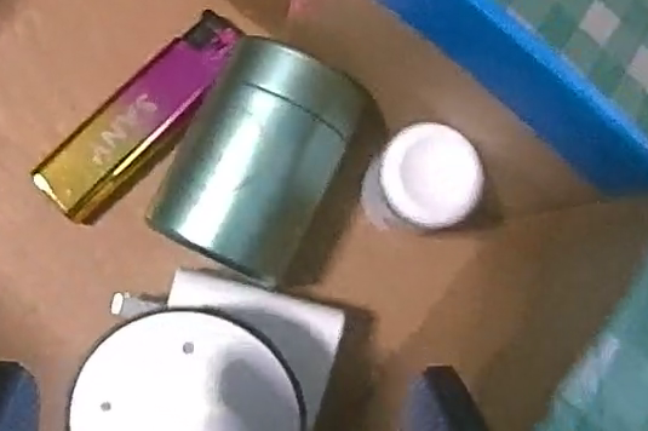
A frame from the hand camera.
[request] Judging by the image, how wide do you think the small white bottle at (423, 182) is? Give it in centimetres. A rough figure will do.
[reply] Something like 3 cm.
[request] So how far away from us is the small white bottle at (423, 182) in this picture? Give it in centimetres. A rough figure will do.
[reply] About 19 cm.
